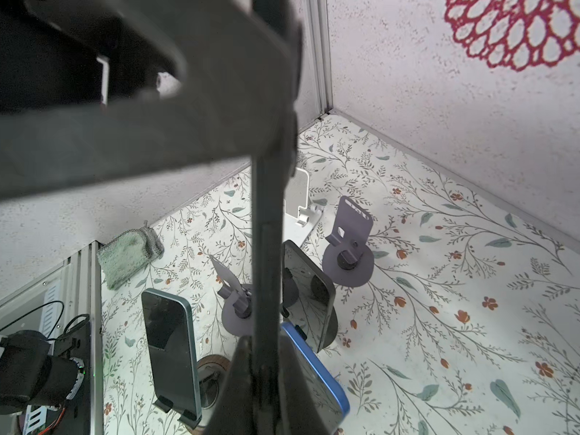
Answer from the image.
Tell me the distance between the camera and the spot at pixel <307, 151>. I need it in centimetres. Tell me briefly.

Its depth is about 62 centimetres.

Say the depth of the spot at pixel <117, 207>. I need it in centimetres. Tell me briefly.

58 centimetres.

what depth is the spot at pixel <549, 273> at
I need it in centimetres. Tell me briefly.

Roughly 37 centimetres.

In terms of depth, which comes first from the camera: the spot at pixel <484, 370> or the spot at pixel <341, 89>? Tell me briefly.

The closer one is the spot at pixel <484, 370>.

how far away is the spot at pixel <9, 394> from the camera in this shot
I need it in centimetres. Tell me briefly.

The depth is 28 centimetres.

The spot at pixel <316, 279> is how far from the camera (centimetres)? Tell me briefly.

24 centimetres, roughly.

